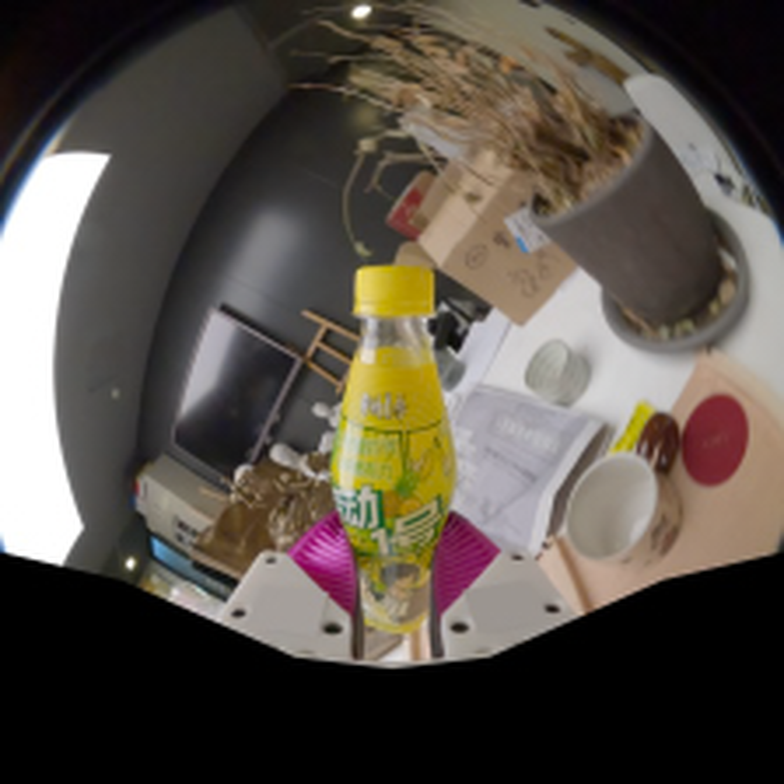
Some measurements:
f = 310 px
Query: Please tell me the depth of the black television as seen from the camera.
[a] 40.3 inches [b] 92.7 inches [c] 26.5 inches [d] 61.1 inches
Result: [b] 92.7 inches
